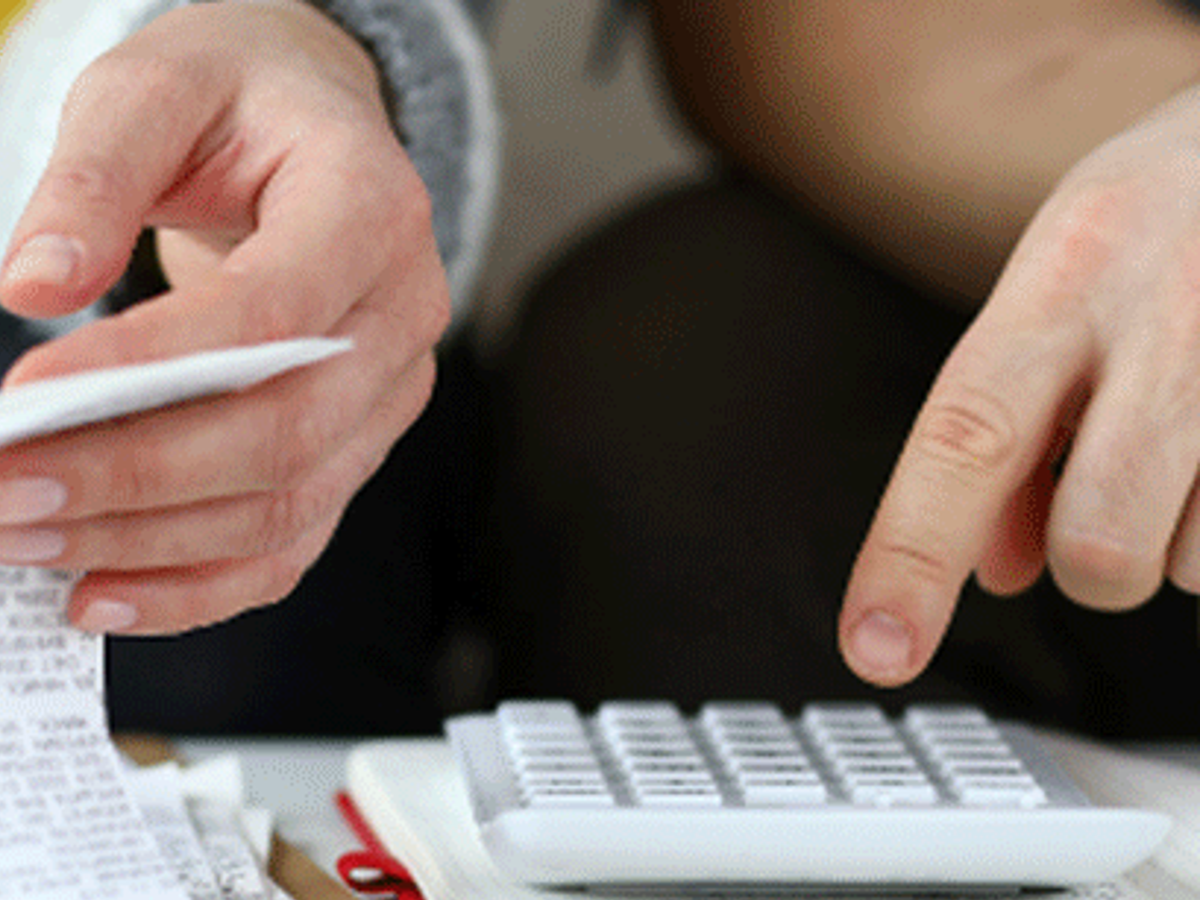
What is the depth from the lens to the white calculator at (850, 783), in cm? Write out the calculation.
Edges: (472, 810), (1165, 815)
Actual size across the view ~ 11.7 cm
Size in the image = sqrt((1165 - 472)**2 + (815 - 810)**2) = 693 px
Focal length ~ 5860 px
Depth = focal length * actual size / size in the image = 5860 * 11.7 / 693 = 98.9 cm
